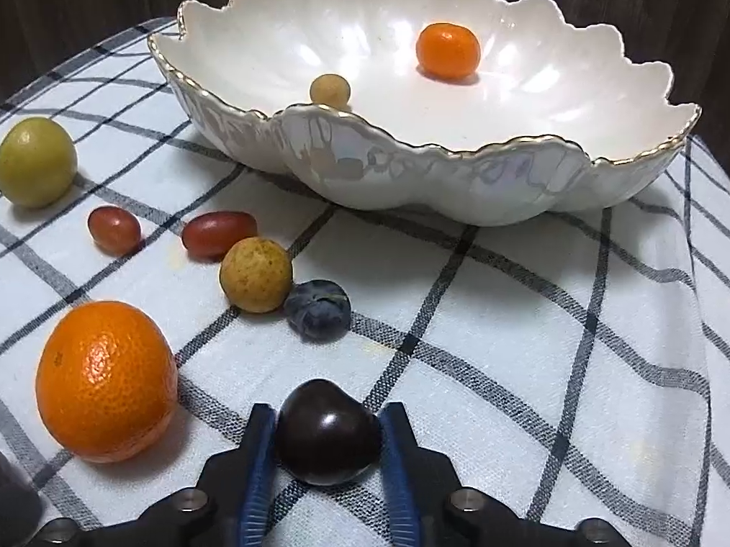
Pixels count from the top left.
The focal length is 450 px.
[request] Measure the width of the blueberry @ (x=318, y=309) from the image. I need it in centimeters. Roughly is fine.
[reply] 2
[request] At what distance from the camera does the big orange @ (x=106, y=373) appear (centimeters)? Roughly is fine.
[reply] 10
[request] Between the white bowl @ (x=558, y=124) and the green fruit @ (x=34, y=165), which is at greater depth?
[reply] white bowl
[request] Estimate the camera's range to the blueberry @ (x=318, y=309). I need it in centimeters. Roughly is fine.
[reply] 14
